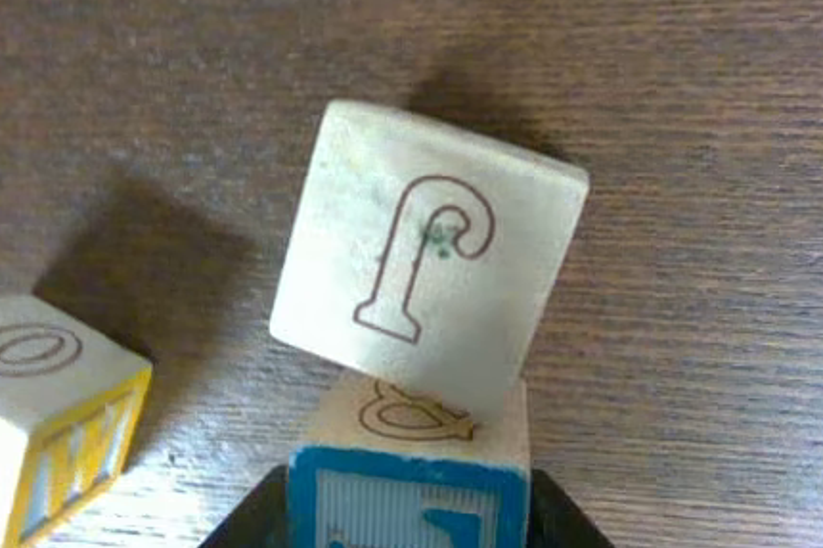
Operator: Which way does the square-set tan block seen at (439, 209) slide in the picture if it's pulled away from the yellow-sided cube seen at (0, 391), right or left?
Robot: Right
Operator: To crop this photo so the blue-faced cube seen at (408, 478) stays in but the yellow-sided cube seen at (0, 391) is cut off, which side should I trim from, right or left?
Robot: Left
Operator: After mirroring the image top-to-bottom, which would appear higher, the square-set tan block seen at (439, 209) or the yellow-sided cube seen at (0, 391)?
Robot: The yellow-sided cube
